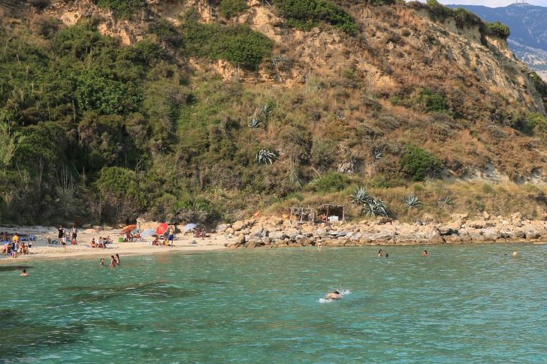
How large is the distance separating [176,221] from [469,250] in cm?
1741

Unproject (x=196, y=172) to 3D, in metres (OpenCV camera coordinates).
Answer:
(-5.55, -0.65, 39.20)

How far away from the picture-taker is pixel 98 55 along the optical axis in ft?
149

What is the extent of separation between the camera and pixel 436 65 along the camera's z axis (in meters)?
53.6

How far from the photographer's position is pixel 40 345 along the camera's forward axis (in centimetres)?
1053

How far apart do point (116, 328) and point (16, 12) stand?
43962 millimetres

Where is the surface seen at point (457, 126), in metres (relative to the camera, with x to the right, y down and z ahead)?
(15.28, -4.62, 48.44)

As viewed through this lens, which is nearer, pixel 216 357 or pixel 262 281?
pixel 216 357

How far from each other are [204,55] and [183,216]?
20.0m

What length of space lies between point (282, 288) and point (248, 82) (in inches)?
1330

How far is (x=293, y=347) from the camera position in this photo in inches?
425

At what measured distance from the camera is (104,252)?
26952mm

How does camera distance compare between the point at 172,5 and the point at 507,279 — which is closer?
the point at 507,279

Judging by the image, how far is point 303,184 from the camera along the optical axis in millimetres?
40161

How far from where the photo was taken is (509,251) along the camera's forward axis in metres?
28.8

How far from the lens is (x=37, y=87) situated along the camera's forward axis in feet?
127

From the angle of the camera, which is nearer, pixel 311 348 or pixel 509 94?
pixel 311 348

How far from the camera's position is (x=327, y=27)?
53891mm

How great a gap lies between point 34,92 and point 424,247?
27808mm

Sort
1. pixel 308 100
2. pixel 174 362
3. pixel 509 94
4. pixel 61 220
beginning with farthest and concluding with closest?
pixel 509 94 > pixel 308 100 > pixel 61 220 > pixel 174 362

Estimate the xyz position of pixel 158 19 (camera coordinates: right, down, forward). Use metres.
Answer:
(-10.68, -14.97, 50.66)

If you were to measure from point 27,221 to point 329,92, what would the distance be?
27004mm

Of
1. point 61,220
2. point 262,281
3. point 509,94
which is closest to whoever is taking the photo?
point 262,281
